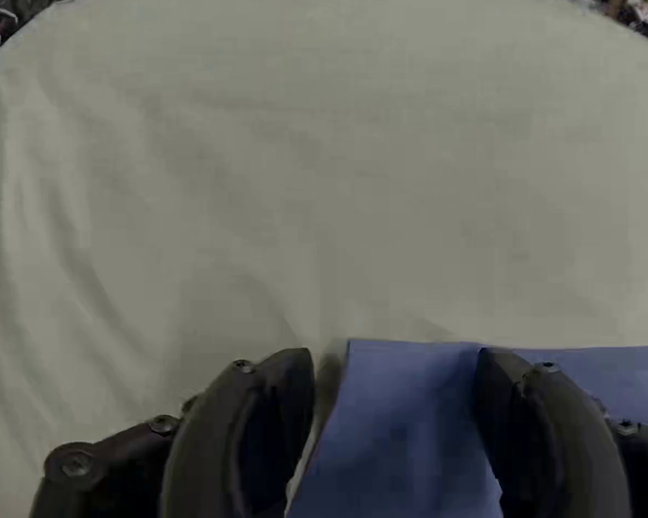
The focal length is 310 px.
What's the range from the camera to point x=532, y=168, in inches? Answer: 5.6in
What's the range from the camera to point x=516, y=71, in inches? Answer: 7.7in
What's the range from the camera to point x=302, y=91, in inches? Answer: 6.8in
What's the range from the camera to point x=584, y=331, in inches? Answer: 4.0in
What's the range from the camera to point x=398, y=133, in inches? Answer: 6.1in
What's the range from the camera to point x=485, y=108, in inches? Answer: 6.6in
